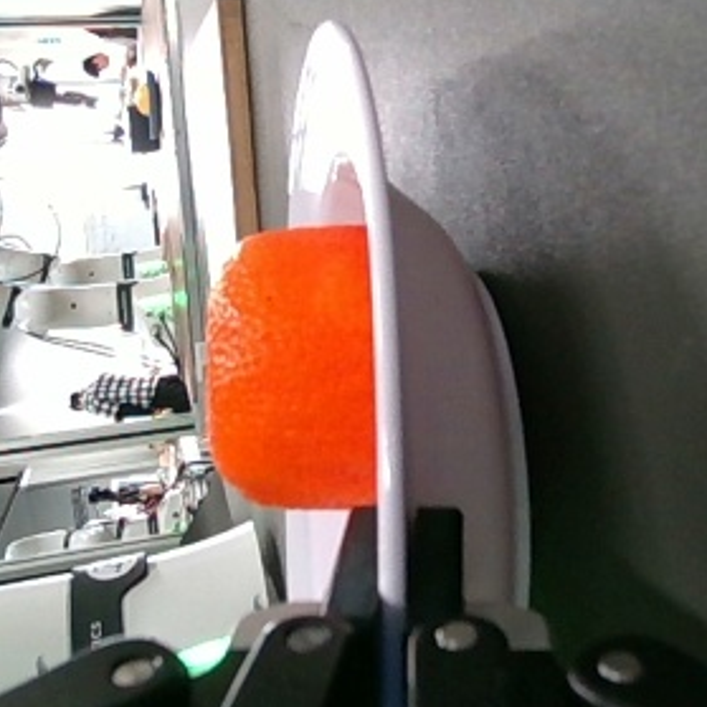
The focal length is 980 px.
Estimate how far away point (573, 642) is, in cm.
19.2
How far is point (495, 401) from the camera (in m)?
0.172
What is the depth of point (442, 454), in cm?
16.2
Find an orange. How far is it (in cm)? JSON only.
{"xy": [287, 312], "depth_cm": 18.4}
